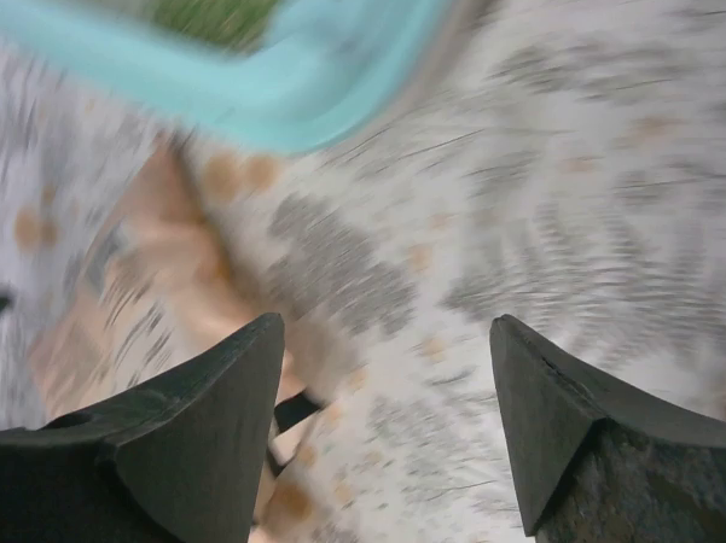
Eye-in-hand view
1. Which way to the light-teal plastic litter box near (289, 97) from the tool tip, left or right?
1) right
2) left
2
